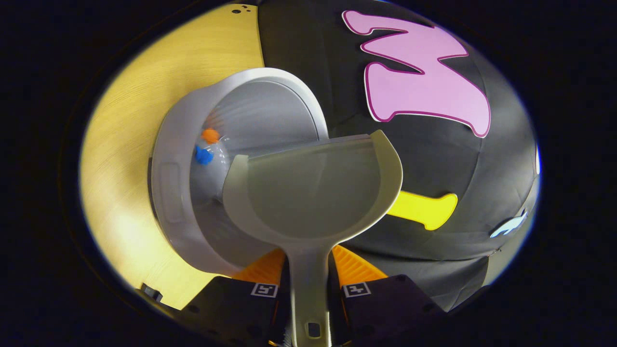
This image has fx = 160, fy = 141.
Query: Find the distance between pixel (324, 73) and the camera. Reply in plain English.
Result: From the lens, pixel (324, 73) is about 305 mm away.
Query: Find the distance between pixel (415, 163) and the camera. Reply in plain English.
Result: From the lens, pixel (415, 163) is about 302 mm away.
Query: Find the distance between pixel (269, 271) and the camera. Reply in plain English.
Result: From the lens, pixel (269, 271) is about 86 mm away.
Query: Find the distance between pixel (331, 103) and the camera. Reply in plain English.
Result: From the lens, pixel (331, 103) is about 349 mm away.
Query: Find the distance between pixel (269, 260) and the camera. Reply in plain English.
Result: From the lens, pixel (269, 260) is about 102 mm away.
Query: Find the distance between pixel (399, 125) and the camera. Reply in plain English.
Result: From the lens, pixel (399, 125) is about 285 mm away.
